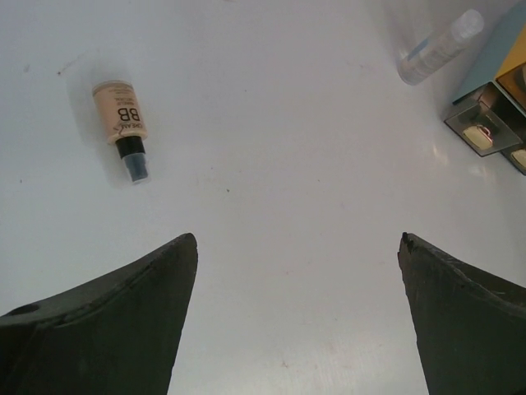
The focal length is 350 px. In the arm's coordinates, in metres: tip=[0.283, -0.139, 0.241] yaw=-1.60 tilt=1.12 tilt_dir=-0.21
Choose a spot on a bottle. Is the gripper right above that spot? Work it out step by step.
Bottle: pixel (445, 44)
Going straight down, the gripper lands at: (223, 261)
Error right in the image ~ 0.235 m
Error up in the image ~ 0.246 m
Image right, in the arm's axes = (cos(yaw), sin(yaw)) = (cos(-1.60), sin(-1.60)) = (-0.029, -1.000)
Image up, in the arm's axes = (-sin(yaw), cos(yaw)) = (1.000, -0.029)
Move = error right * image right + error up * image up = 0.235 * (-0.029, -1.000) + 0.246 * (1.000, -0.029) = (0.239, -0.242) m
Target = tip + move = (0.283, -0.139) + (0.239, -0.242) = (0.522, -0.381) m
Distance to move = sqrt(0.239**2 + (-0.242)**2) = 0.340 m
Lined up (within 0.02 m)? 0.340 >= 0.02, so no
